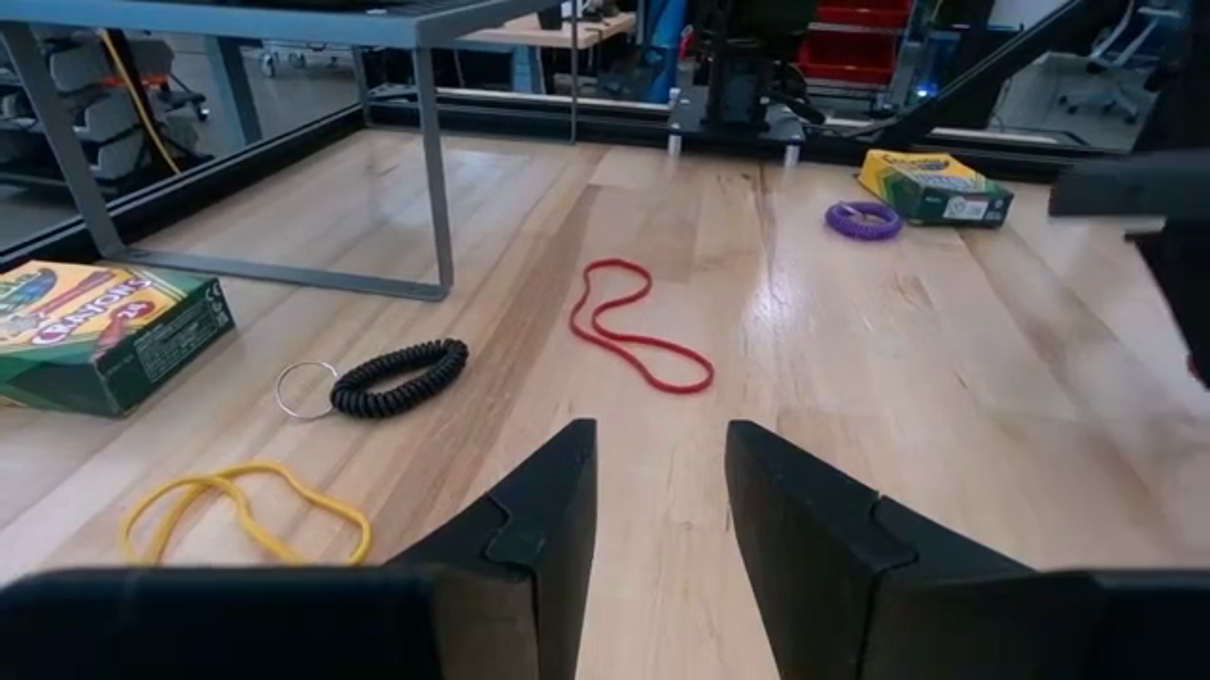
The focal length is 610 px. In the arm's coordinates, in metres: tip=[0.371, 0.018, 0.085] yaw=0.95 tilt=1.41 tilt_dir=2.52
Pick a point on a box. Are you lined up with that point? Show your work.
Box: at (106, 327)
Where the gripper would land if lowered straight down: below the image
Offset right in the image ≈ -0.215 m
Offset up in the image ≈ 0.131 m
Image right, in the arm's axes = (cos(yaw), sin(yaw)) = (cos(0.95), sin(0.95)) = (0.582, 0.813)
Image up, in the arm's axes = (-sin(yaw), cos(yaw)) = (-0.813, 0.582)
Move = offset right × image right + offset up × image up = -0.215 × (0.582, 0.813) + 0.131 × (-0.813, 0.582) = (-0.232, -0.099) m
Goal = tip + move = (0.371, 0.018) + (-0.232, -0.099) = (0.139, -0.081) m
Length of the move = √((-0.232)² + (-0.099)²) = 0.252 m
Lined up (within 0.02 m)? 0.252 ≥ 0.02, so no
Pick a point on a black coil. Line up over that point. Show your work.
Black coil: at (439, 356)
Where the gripper would land if lowered straight down: below the image
Offset right in the image ≈ -0.087 m
Offset up in the image ≈ 0.153 m
Image right, in the arm's axes = (cos(yaw), sin(yaw)) = (cos(0.95), sin(0.95)) = (0.582, 0.813)
Image up, in the arm's axes = (-sin(yaw), cos(yaw)) = (-0.813, 0.582)
Move = offset right × image right + offset up × image up = -0.087 × (0.582, 0.813) + 0.153 × (-0.813, 0.582) = (-0.175, 0.018) m
Goal = tip + move = (0.371, 0.018) + (-0.175, 0.018) = (0.196, 0.036) m
Length of the move = √((-0.175)² + 0.018²) = 0.176 m
Lined up already (within 0.02 m)? 0.176 ≥ 0.02, so no
